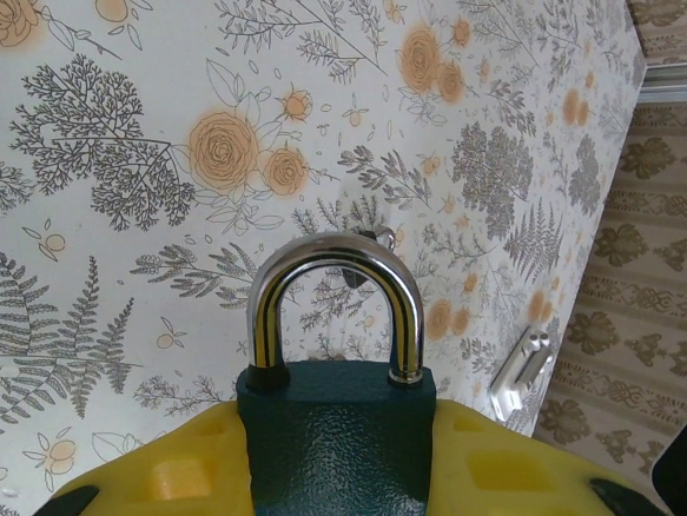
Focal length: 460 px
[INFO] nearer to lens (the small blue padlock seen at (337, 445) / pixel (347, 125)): The small blue padlock seen at (337, 445).
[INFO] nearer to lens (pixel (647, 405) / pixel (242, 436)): Pixel (242, 436).
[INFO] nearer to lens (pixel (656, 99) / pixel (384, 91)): Pixel (384, 91).
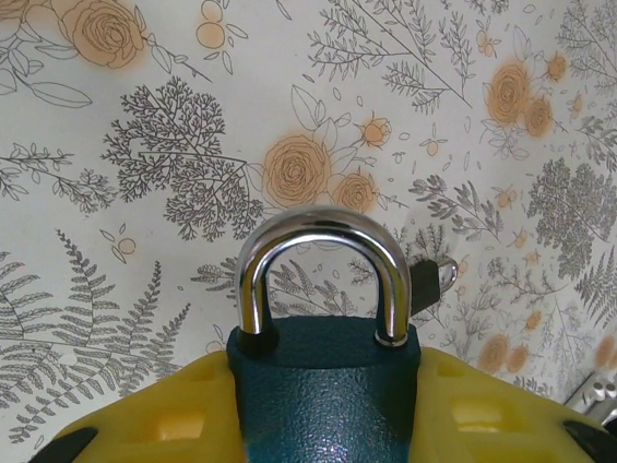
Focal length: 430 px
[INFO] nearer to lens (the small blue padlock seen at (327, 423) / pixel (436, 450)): Pixel (436, 450).
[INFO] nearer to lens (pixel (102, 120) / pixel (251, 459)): Pixel (251, 459).
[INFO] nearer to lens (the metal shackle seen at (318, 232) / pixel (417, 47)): The metal shackle seen at (318, 232).
